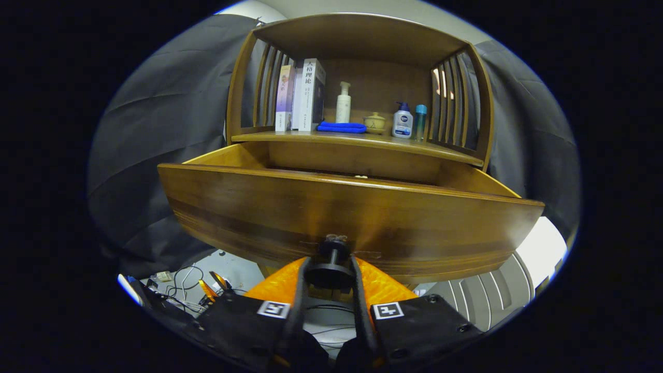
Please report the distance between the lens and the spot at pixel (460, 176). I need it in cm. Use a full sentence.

From the viewpoint of this photo, the spot at pixel (460, 176) is 28.9 cm away.

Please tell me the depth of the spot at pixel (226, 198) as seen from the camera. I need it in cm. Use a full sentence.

The range from the camera to the spot at pixel (226, 198) is 14.5 cm.

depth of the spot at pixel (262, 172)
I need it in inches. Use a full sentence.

The estimated depth of the spot at pixel (262, 172) from the camera is 5.1 in.

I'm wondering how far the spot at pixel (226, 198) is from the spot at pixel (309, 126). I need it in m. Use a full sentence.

The estimated distance from the spot at pixel (226, 198) to the spot at pixel (309, 126) is 0.344 m.

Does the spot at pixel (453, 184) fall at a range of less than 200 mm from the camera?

Nope

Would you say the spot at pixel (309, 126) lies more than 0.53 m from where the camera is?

Nope

